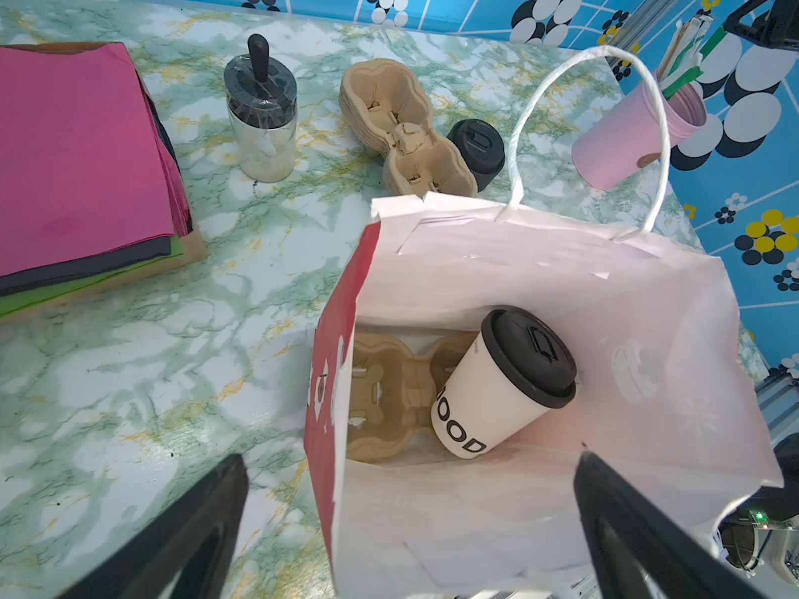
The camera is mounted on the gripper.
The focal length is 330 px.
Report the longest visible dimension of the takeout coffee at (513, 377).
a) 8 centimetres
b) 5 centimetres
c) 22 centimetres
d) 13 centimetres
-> d) 13 centimetres
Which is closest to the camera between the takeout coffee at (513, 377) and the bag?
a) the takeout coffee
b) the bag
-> b) the bag
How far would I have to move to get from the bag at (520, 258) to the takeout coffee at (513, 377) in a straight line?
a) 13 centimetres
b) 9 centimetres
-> b) 9 centimetres
